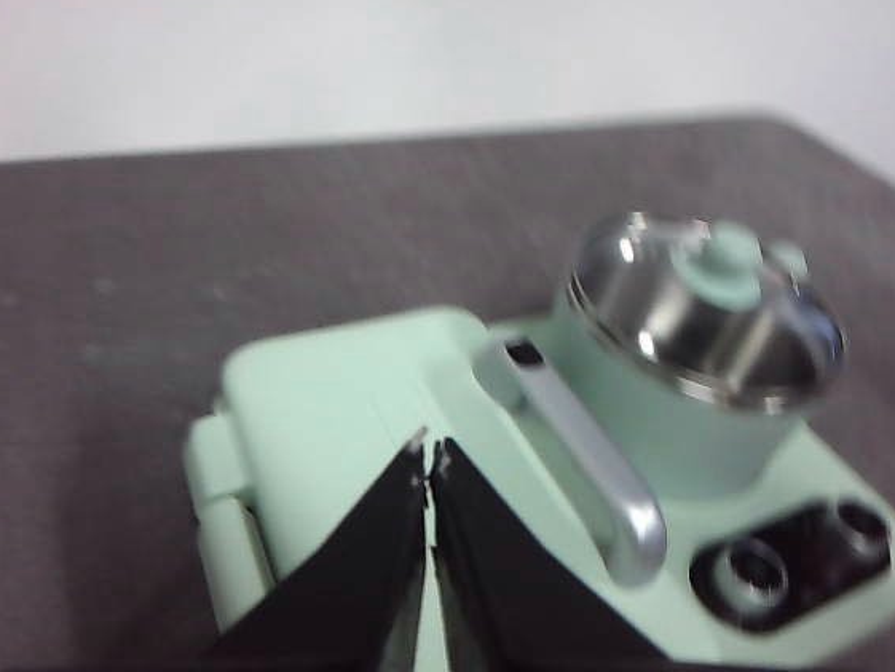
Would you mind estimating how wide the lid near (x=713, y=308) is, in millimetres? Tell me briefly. The physical width of the lid near (x=713, y=308) comes out to 152 millimetres.
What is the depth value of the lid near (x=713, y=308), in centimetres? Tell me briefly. From the viewpoint of this photo, the lid near (x=713, y=308) is 40.9 centimetres away.
